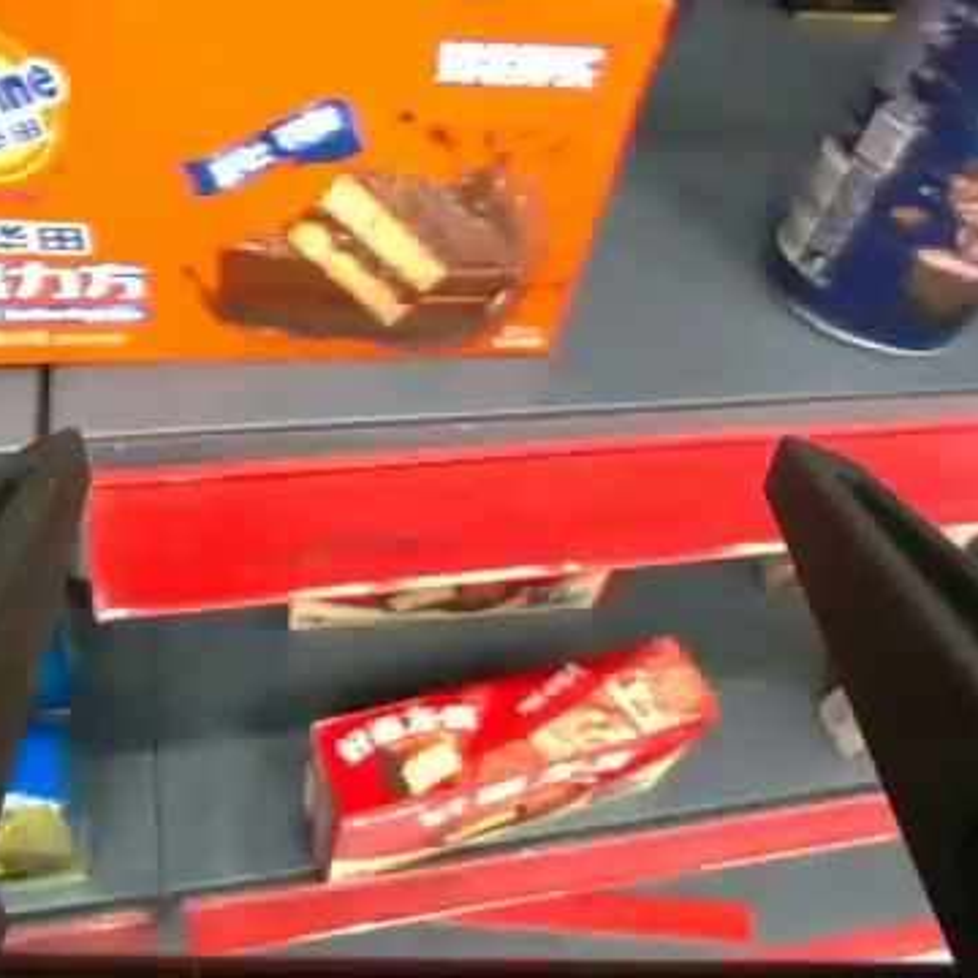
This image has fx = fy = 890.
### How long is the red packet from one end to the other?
Around 0.236 metres

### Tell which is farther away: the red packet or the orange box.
The red packet

